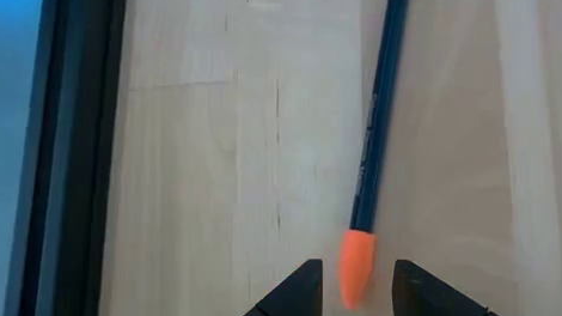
[INFO] the dark-barrelled pen seen at (378, 125) depth from viewpoint: 5.3 inches
[INFO] lateral gap to the dark-barrelled pen seen at (378, 125): 0.3 inches to the right
